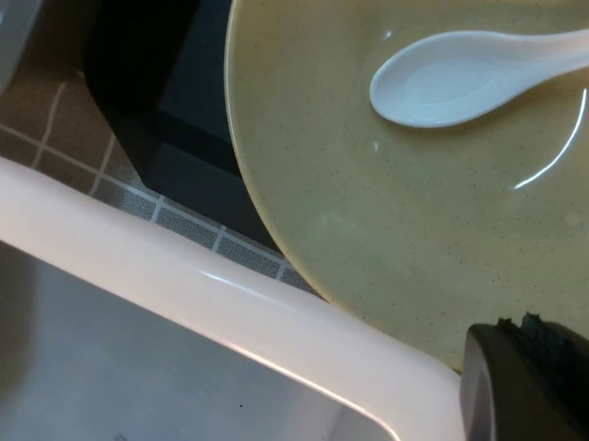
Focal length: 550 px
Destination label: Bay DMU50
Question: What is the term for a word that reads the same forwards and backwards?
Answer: Such a word is called a palindrome.

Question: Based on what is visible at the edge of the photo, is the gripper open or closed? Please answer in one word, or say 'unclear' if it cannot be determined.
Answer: Unclear

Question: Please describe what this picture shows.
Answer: The picture shows a white spoon resting in a wide, speckled yellowish dish, with a dark container, a tiled surface and a white rounded edge nearby.

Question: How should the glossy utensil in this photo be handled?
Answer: It should be grasped gently by its handle and lifted without knocking it against other objects.

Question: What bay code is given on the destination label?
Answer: The code is DMU50.

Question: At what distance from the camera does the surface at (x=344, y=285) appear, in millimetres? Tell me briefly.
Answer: 215 millimetres.

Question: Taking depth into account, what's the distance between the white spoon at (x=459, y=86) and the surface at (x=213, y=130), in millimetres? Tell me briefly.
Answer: Best guess: 126 millimetres.

